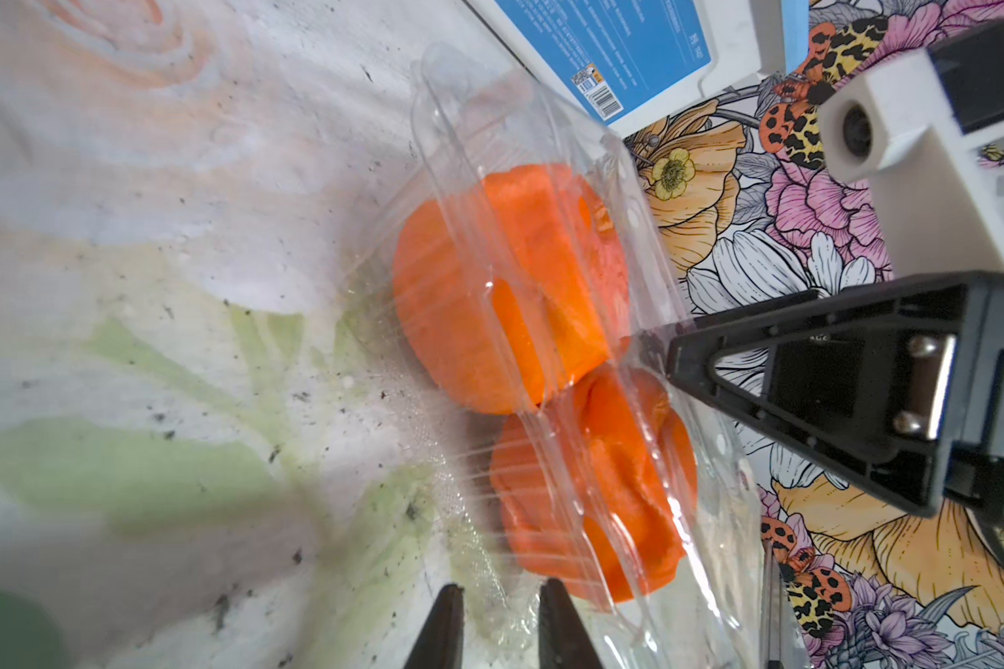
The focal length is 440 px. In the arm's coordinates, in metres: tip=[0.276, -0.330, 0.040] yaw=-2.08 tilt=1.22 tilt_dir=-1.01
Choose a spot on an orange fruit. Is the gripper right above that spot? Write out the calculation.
Orange fruit: at (574, 295)
Where the gripper would land: (396, 611)
Offset right in the picture ≈ 0.000 m
Offset up in the picture ≈ 0.069 m
Picture right, in the arm's axes = (cos(yaw), sin(yaw)) = (cos(-2.08), sin(-2.08)) = (-0.487, -0.873)
Picture up, in the arm's axes = (-sin(yaw), cos(yaw)) = (0.873, -0.487)
Move = offset right × picture right + offset up × picture up = 0.000 × (-0.487, -0.873) + 0.069 × (0.873, -0.487) = (0.060, -0.034) m
New position = tip + move = (0.276, -0.330) + (0.060, -0.034) = (0.336, -0.364) m
Distance to move = √(0.060² + (-0.034)²) = 0.069 m
Lined up (within 0.02 m)? 0.069 ≥ 0.02, so no
